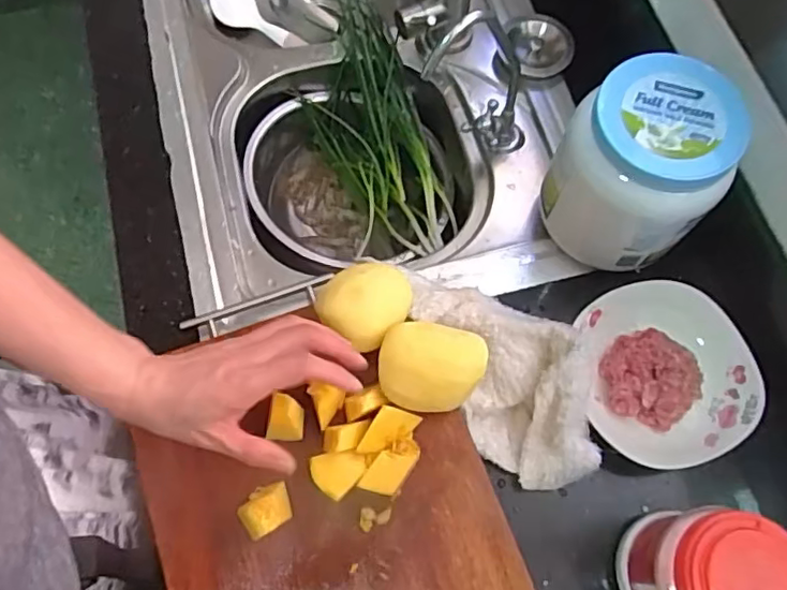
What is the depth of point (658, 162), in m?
0.521
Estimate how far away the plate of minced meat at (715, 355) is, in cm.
57.8
